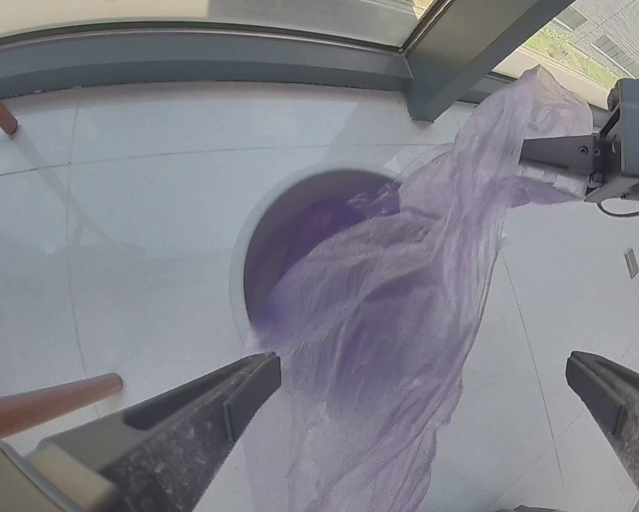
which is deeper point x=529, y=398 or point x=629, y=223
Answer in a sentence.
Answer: Of point x=529, y=398 and point x=629, y=223, the more remote from the camera is point x=629, y=223.
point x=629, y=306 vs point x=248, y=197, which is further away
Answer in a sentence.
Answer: As for point x=629, y=306 and point x=248, y=197, the farther away is point x=629, y=306.
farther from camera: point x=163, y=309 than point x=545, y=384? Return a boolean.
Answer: False
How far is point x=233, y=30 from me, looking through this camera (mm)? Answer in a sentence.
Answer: The distance from the camera to point x=233, y=30 is 466 millimetres.
